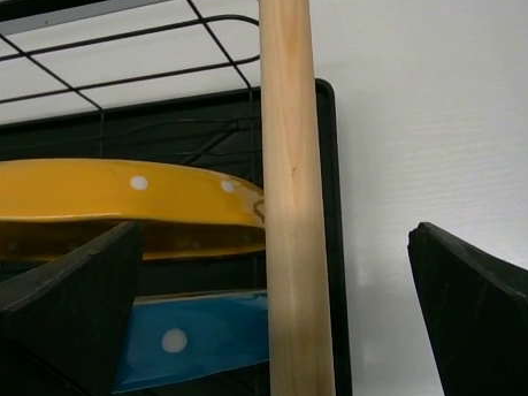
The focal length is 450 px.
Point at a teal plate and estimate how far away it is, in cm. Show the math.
Position in the image: (194, 341)
Endpoints: (187, 297), (192, 379)
Span in pixels = √((192 − 187)² + (379 − 297)²) = 82 px
Real span ≈ 2.9 cm
Distance from the camera = focal length × real span ÷ span in pixels = 450 × 2.9 ÷ 82 = 15.9 cm
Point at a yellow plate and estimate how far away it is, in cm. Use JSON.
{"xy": [79, 204], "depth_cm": 15.8}
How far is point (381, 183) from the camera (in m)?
0.358
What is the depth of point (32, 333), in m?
0.082
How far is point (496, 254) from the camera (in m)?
0.324
